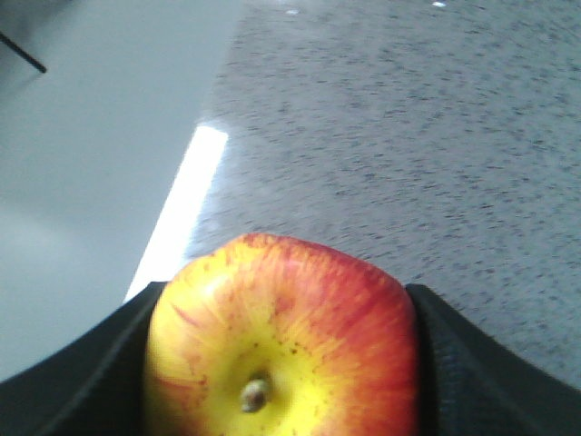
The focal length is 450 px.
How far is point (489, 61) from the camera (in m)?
0.282
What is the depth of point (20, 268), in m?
1.242
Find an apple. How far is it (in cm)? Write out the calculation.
Location: (281, 335)
Edges: (149, 334), (416, 334)
Span in pixels = 416 - 149 = 267 px
True span ≈ 5.7 cm
Depth = focal length * true span / span in pixels = 450 * 5.7 / 267 = 9.6 cm
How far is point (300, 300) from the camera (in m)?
0.093
